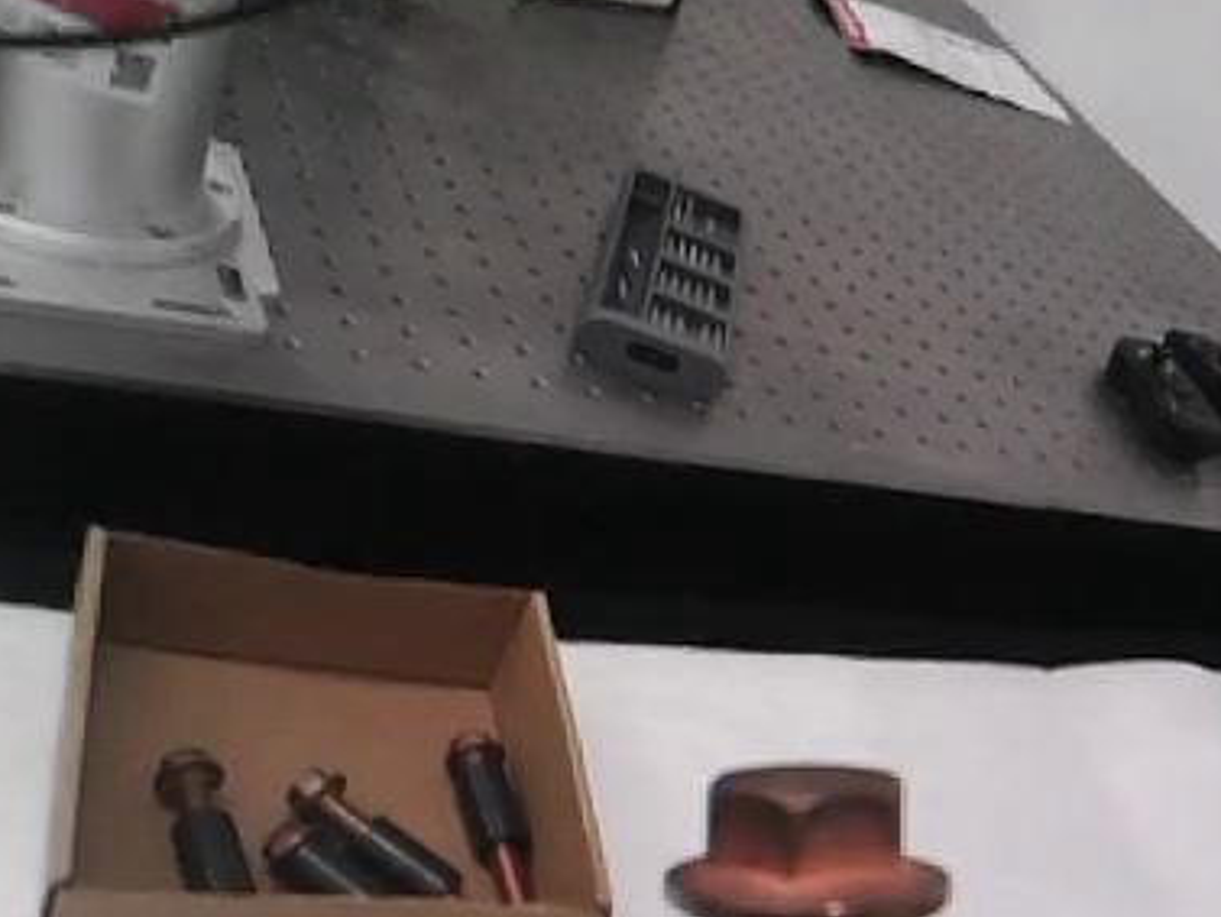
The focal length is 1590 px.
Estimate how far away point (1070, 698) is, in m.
0.756
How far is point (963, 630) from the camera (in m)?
0.791
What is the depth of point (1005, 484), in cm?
77.6
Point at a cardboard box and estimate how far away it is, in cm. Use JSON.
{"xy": [280, 665], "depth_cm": 56.2}
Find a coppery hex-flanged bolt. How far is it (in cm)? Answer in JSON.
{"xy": [804, 870], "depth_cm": 10.9}
